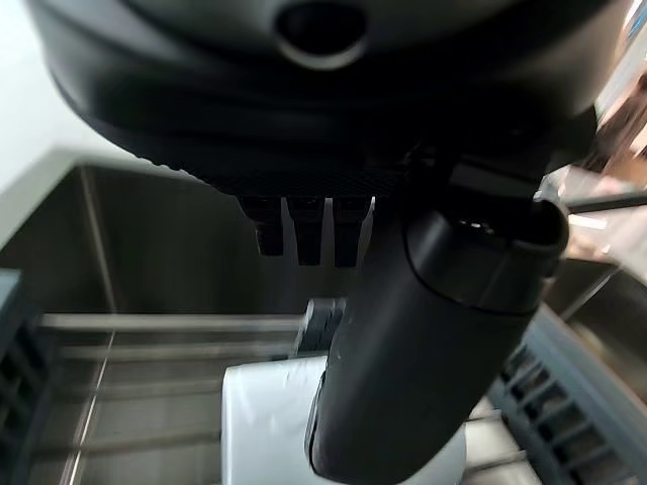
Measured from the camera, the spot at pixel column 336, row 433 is 3.9 in away.
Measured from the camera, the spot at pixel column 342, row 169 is 2.6 in away.
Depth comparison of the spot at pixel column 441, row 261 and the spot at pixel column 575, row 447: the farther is the spot at pixel column 575, row 447.
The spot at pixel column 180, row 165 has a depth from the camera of 2.6 in.
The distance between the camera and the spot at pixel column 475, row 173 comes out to 2.5 in.
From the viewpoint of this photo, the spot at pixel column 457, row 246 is 2.5 in away.
